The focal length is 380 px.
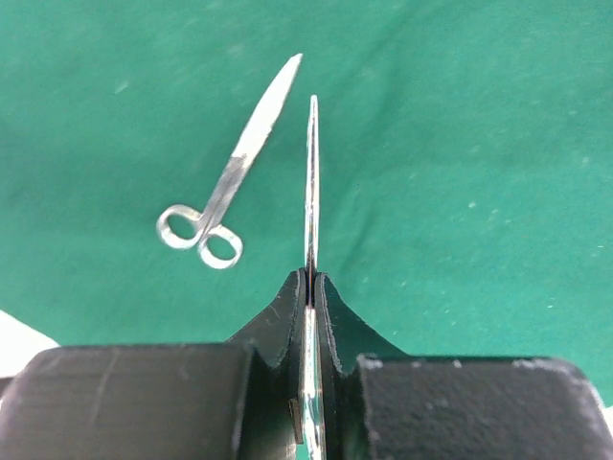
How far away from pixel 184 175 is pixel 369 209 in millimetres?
107

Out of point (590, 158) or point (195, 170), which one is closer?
point (590, 158)

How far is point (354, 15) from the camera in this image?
161mm

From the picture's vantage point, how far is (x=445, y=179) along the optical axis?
19.5 cm

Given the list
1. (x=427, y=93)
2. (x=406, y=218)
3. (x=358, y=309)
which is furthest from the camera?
(x=358, y=309)

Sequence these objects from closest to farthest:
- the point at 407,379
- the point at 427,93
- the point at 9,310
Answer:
1. the point at 407,379
2. the point at 427,93
3. the point at 9,310

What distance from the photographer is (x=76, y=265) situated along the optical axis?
0.880 ft

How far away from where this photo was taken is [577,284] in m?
0.217

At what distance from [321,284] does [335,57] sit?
0.107 metres

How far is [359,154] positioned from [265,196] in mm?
59

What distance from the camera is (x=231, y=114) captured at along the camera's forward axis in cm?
19.2

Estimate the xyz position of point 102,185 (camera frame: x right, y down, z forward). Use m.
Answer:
(-0.128, -0.031, 0.227)

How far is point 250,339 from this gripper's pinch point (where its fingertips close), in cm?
6.9

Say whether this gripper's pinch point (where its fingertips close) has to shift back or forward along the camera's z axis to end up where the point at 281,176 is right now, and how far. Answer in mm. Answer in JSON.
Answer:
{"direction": "forward", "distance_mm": 58}

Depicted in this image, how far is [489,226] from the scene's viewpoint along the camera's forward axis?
20.5 centimetres

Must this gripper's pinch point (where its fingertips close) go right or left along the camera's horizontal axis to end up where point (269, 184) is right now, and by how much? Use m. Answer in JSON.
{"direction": "left", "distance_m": 0.023}

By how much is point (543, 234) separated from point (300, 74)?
0.505ft

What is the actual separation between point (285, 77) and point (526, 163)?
125 mm

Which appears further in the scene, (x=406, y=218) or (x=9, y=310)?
(x=9, y=310)

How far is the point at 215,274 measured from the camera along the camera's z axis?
253 mm

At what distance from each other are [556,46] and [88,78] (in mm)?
221

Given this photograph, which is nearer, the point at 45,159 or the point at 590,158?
the point at 590,158

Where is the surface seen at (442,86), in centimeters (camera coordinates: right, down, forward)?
(5.9, -6.8, 17.1)

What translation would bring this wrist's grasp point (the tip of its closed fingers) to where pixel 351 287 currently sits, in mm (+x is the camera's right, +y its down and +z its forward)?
(26, 15, 93)

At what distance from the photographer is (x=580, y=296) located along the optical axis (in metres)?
0.222

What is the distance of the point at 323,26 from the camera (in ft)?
0.539

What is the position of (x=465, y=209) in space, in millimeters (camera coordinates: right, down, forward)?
(82, -14, 202)
